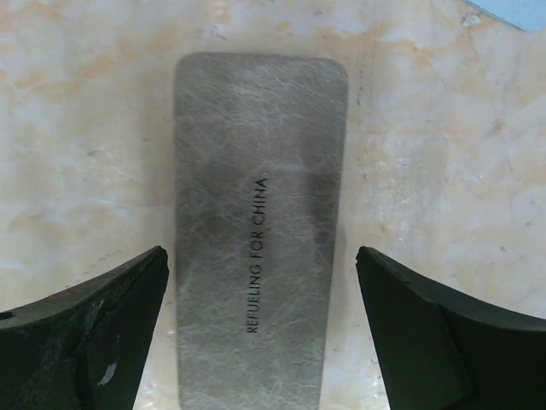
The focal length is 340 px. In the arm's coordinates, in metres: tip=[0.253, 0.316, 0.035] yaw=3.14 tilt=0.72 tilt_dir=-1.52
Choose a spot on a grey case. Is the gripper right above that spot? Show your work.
Grey case: pixel (260, 119)
Where the gripper would land: (264, 253)
Offset right in the picture ≈ -0.001 m
Offset up in the picture ≈ 0.056 m
Picture right, in the arm's axes = (cos(yaw), sin(yaw)) = (cos(3.14), sin(3.14)) = (-1.000, 0.002)
Picture up, in the arm's axes = (-sin(yaw), cos(yaw)) = (-0.002, -1.000)
Move = offset right × picture right + offset up × picture up = -0.001 × (-1.000, 0.002) + 0.056 × (-0.002, -1.000) = (0.001, -0.056) m
Target = tip + move = (0.253, 0.316) + (0.001, -0.056) = (0.254, 0.260) m
Length of the move = √(0.001² + (-0.056)²) = 0.056 m
Lined up (within 0.02 m)? 0.056 ≥ 0.02, so no
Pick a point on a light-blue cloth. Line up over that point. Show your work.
Light-blue cloth: pixel (525, 14)
Where the gripper would land: (264, 253)
Offset right in the picture ≈ 0.113 m
Offset up in the picture ≈ 0.104 m
Picture right, in the arm's axes = (cos(yaw), sin(yaw)) = (cos(3.14), sin(3.14)) = (-1.000, 0.002)
Picture up, in the arm's axes = (-sin(yaw), cos(yaw)) = (-0.002, -1.000)
Move = offset right × picture right + offset up × picture up = 0.113 × (-1.000, 0.002) + 0.104 × (-0.002, -1.000) = (-0.113, -0.104) m
Target = tip + move = (0.253, 0.316) + (-0.113, -0.104) = (0.140, 0.212) m
Length of the move = √((-0.113)² + (-0.104)²) = 0.154 m
Lined up before moving (within 0.02 m)? 0.154 ≥ 0.02, so no
